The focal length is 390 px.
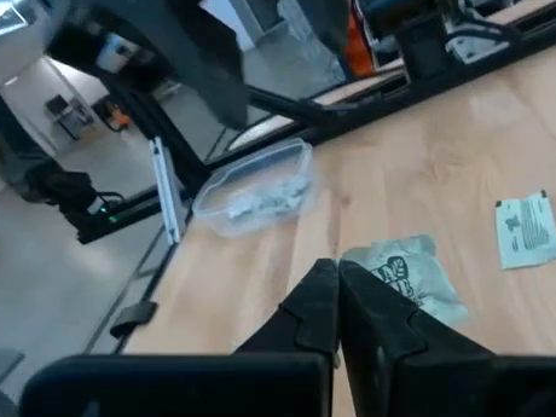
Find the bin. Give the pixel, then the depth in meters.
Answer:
(259, 193), 0.416 meters

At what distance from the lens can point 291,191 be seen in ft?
1.339

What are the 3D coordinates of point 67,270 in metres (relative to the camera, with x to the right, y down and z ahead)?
(-1.574, 0.461, 2.998)

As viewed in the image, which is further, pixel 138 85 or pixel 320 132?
pixel 320 132

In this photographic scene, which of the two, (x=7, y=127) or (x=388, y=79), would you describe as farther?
(x=7, y=127)

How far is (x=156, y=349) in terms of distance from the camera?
14.29 inches

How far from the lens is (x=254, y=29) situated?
3.968 metres

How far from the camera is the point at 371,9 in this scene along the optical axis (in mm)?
411

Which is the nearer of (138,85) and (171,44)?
(171,44)

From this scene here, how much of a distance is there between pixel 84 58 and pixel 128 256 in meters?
2.676

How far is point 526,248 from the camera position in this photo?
0.777 feet

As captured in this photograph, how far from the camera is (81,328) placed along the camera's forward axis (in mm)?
2253

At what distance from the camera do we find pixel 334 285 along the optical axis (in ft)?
0.282

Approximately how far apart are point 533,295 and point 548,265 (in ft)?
0.075

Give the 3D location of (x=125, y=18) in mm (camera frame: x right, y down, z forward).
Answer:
(-61, -76, 158)

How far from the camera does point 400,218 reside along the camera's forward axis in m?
0.324

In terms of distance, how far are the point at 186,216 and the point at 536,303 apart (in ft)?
1.457

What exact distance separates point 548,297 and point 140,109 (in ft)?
1.634
